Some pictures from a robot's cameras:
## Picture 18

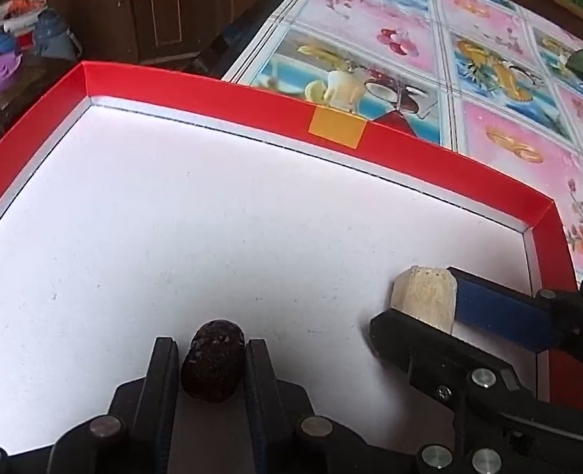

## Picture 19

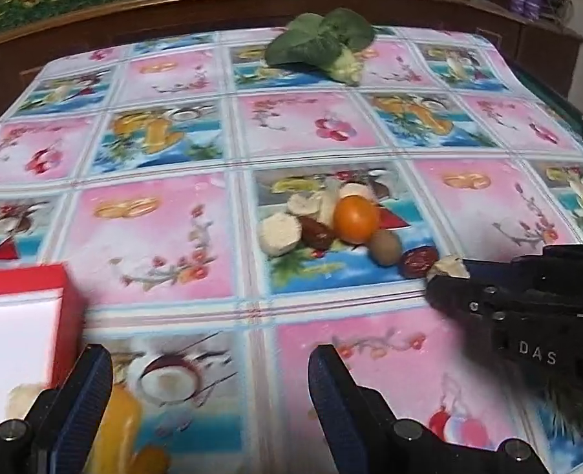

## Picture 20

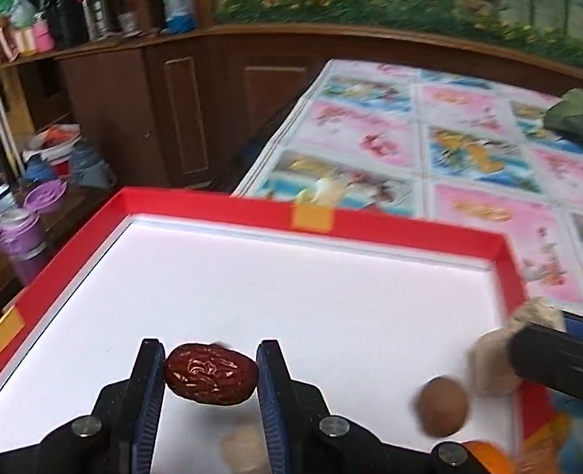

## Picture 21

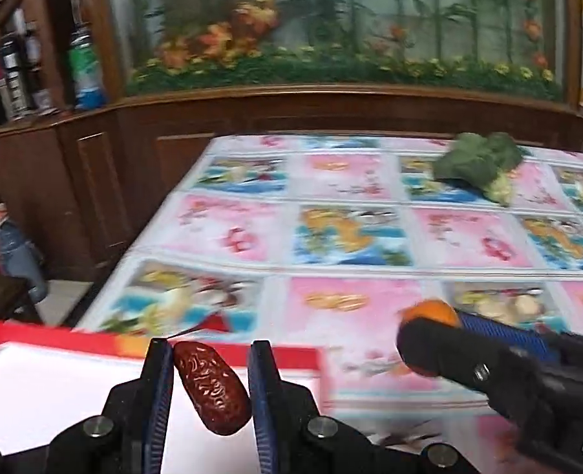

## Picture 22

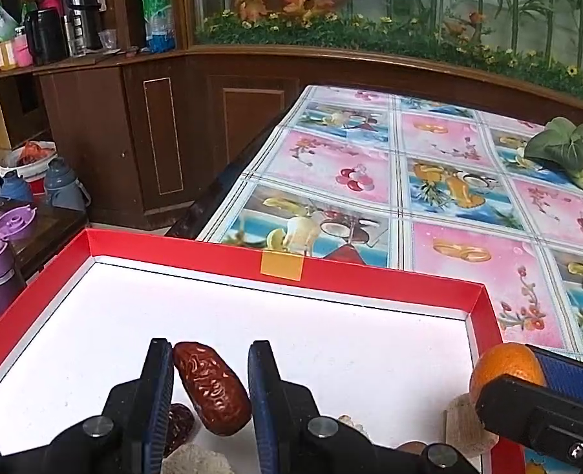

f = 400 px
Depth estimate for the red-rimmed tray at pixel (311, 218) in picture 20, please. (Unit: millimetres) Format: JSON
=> {"estimate_mm": 248}
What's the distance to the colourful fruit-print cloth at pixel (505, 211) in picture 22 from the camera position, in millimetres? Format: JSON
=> {"estimate_mm": 377}
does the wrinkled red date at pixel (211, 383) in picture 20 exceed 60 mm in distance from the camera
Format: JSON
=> {"estimate": true}
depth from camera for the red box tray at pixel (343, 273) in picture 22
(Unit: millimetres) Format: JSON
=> {"estimate_mm": 231}
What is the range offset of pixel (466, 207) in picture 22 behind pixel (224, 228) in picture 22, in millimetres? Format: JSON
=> {"estimate_mm": 72}
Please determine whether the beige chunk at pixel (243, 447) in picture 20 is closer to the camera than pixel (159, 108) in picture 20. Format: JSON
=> {"estimate": true}
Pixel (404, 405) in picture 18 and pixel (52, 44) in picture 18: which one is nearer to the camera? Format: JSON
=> {"estimate": "pixel (404, 405) in picture 18"}
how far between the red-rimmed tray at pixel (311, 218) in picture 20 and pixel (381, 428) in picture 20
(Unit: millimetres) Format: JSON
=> {"estimate_mm": 133}
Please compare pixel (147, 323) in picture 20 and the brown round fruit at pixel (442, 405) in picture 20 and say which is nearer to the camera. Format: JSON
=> {"estimate": "brown round fruit at pixel (442, 405) in picture 20"}
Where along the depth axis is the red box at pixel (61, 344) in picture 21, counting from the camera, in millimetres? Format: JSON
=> {"estimate_mm": 252}
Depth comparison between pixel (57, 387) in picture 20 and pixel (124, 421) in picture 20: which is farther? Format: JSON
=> {"estimate": "pixel (57, 387) in picture 20"}
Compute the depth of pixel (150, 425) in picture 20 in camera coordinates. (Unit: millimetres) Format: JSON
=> {"estimate_mm": 85}
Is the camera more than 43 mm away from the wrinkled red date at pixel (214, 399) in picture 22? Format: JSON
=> {"estimate": true}
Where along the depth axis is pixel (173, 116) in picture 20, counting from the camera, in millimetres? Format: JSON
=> {"estimate_mm": 1449}
